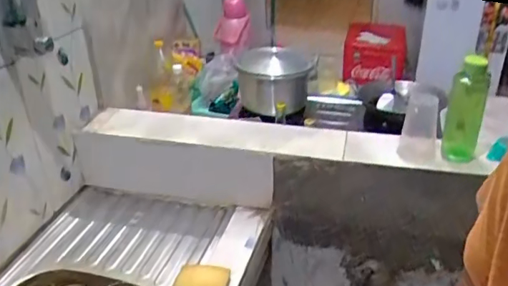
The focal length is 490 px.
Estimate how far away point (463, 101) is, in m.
1.013
